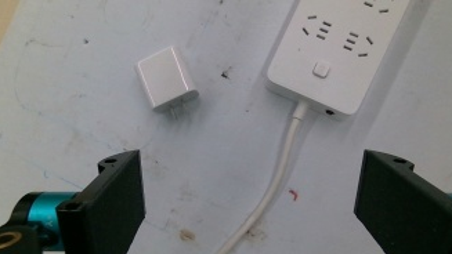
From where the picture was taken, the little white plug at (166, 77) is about 27.9 cm away.
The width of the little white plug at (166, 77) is 4.3 cm.
